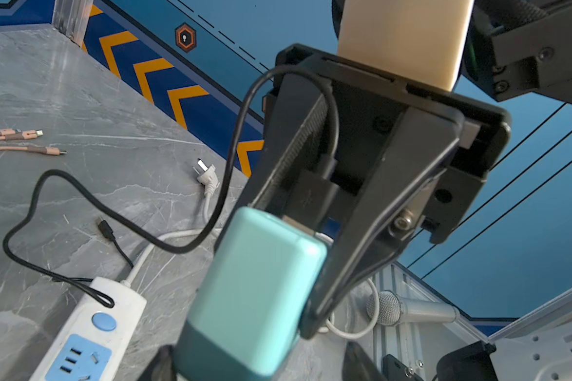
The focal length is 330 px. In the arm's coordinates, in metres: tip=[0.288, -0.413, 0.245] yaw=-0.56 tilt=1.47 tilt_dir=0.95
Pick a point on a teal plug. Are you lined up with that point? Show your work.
Teal plug: at (247, 308)
Spot straight below the gripper: (263, 359)
Error right in the image: about -0.014 m
Error up in the image: about 0.000 m
Image right, in the arm's axes = (cos(yaw), sin(yaw)) = (cos(-0.56), sin(-0.56)) = (0.847, -0.531)
Image up, in the arm's axes = (-sin(yaw), cos(yaw)) = (0.531, 0.847)
Move = error right * image right + error up * image up = -0.014 * (0.847, -0.531) + 0.000 * (0.531, 0.847) = (-0.012, 0.007) m
Target = tip + move = (0.288, -0.413) + (-0.012, 0.007) = (0.276, -0.406) m
Length of the move = sqrt((-0.012)^2 + 0.007^2) = 0.014 m
Lined up (within 0.02 m)? 0.014 < 0.02, so yes
